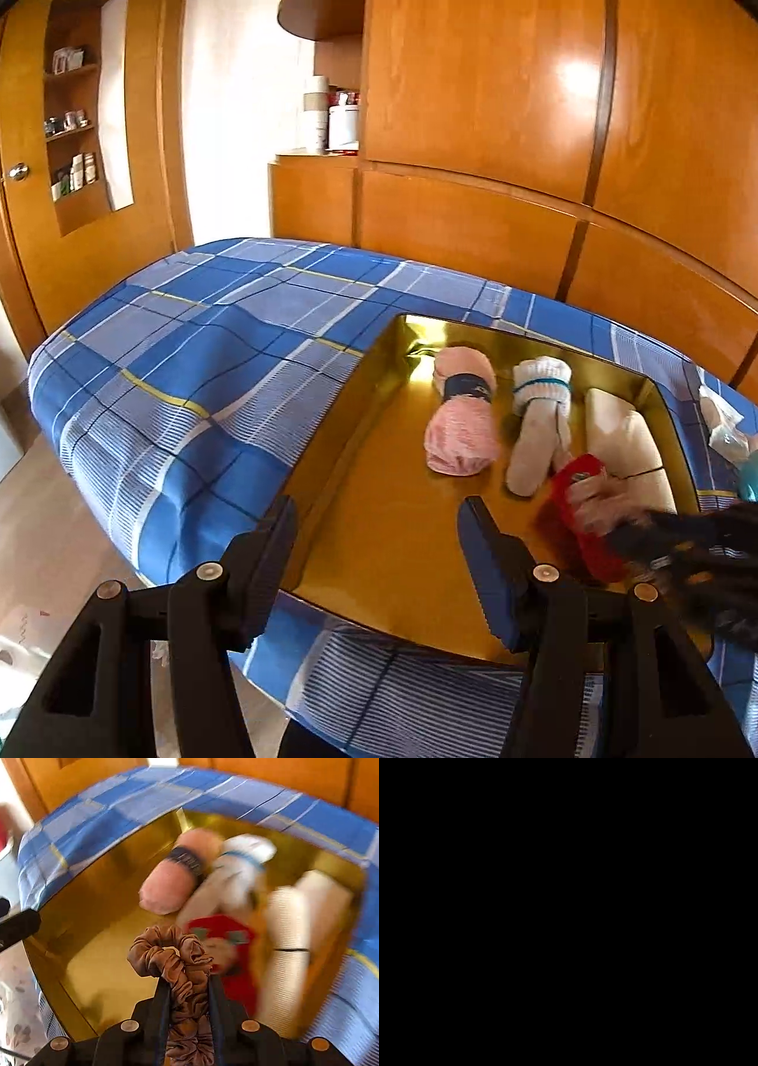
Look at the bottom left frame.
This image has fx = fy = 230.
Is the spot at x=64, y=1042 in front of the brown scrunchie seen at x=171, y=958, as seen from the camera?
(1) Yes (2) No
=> 1
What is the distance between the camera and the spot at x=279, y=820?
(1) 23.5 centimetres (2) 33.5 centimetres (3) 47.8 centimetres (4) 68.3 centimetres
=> 2
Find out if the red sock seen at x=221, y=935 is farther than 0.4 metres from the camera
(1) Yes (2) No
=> 2
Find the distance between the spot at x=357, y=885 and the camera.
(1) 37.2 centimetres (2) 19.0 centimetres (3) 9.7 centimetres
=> 2
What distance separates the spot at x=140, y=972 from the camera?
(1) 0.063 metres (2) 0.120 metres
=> 2
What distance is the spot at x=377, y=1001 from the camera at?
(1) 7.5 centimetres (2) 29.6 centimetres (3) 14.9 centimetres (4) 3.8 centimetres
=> 3
